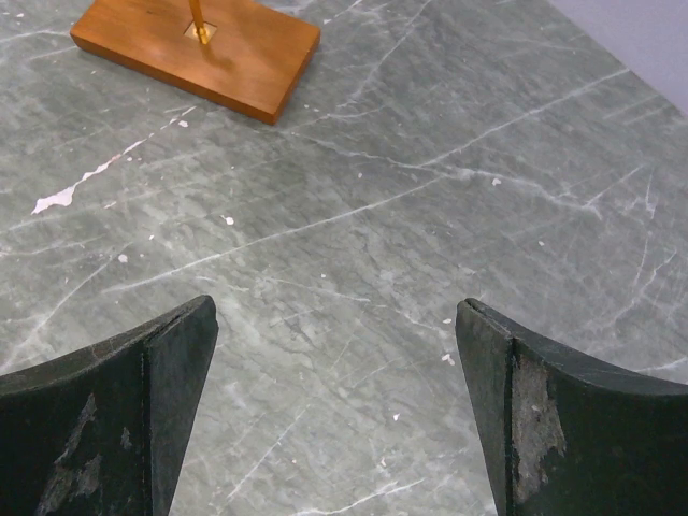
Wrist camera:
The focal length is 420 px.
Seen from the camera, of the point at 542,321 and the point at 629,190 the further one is the point at 629,190.
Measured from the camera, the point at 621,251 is 427 millimeters away.
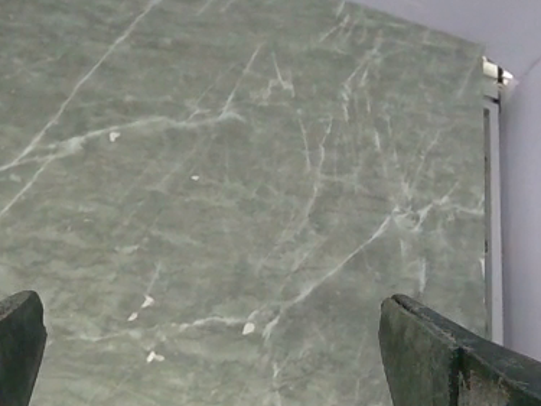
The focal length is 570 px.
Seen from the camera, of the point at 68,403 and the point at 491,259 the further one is the point at 491,259.
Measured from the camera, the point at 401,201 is 517 millimeters away.
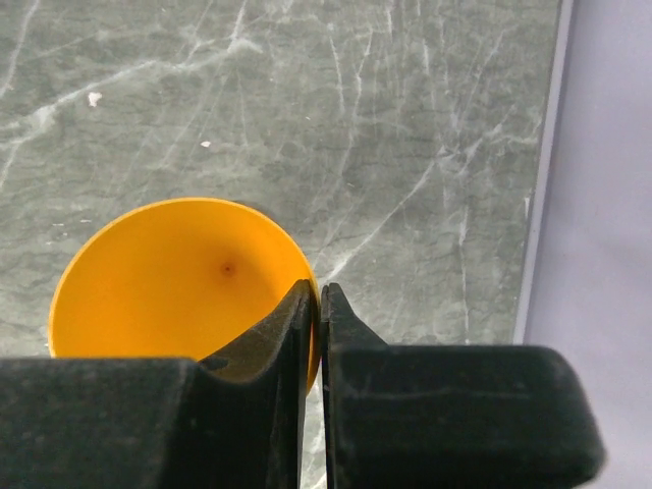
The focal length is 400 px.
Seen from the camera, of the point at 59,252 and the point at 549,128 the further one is the point at 549,128.
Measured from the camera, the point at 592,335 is 315 millimeters away.
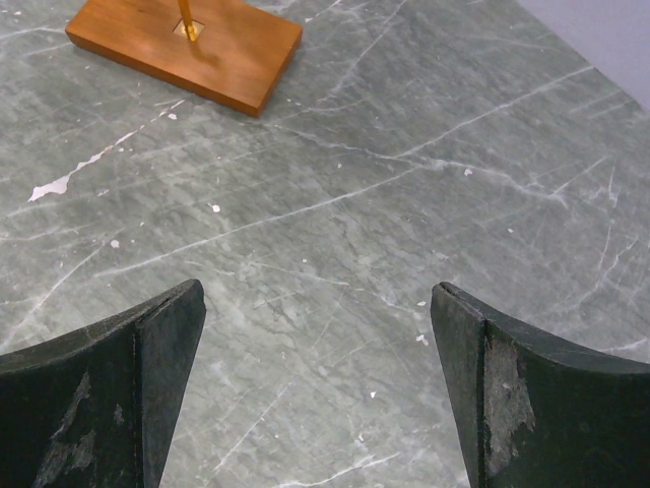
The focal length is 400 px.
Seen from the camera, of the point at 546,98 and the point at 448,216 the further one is the point at 546,98.
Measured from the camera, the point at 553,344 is 88 millimeters away.
